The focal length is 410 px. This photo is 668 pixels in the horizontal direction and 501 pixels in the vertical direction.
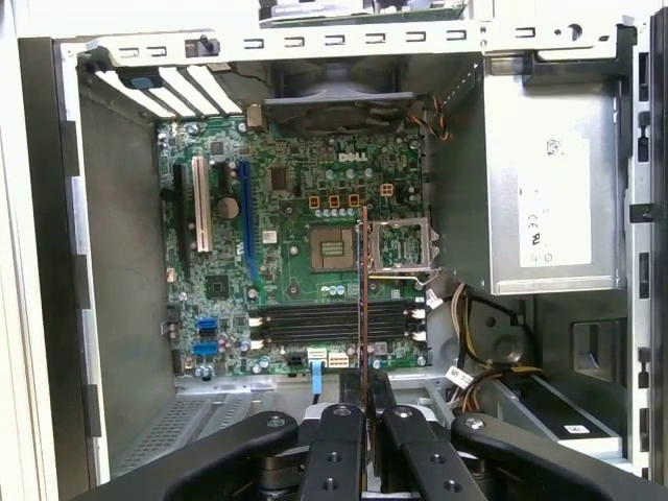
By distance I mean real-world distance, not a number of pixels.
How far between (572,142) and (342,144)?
0.641 feet

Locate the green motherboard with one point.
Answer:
(292, 209)

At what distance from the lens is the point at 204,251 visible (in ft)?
1.224

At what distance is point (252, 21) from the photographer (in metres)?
0.385

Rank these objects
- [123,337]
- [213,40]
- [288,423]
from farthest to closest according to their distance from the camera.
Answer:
[123,337]
[213,40]
[288,423]

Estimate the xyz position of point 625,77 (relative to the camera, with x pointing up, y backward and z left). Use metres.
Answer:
(0.100, -0.230, -0.164)

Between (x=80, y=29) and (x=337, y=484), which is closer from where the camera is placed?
(x=337, y=484)

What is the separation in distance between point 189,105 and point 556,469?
1.162 ft

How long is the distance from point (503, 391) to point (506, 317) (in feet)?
0.295

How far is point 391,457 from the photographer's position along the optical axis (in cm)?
10.4

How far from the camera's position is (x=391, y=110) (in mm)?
267

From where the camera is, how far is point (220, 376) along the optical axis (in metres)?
0.404

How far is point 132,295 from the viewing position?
329mm

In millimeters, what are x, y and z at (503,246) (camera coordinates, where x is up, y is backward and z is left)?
(5, -244, -100)

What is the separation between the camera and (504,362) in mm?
400

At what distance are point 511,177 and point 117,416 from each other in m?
0.313

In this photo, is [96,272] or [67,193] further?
[96,272]

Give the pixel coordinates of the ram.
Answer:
(362, 296)

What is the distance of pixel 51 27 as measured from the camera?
38.7 cm

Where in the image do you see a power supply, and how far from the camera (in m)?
(547, 199), 0.242 m
